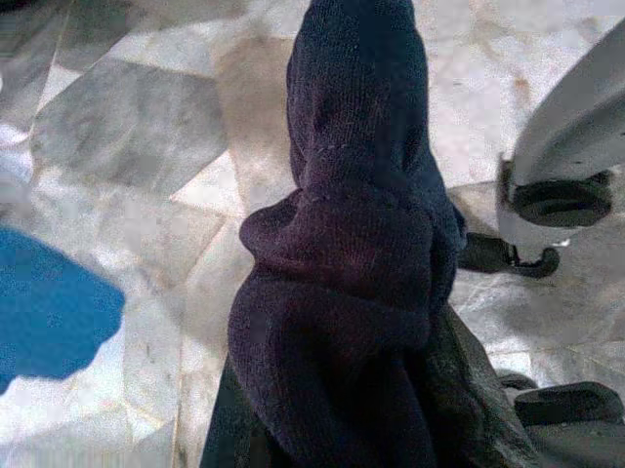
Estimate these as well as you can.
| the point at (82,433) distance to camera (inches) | 29.3 |
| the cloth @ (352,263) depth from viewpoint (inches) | 2.4 |
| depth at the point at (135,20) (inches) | 38.9 |
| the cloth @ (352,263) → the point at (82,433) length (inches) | 35.3 |
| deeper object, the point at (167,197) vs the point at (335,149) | point at (167,197) |
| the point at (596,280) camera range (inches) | 25.6 |
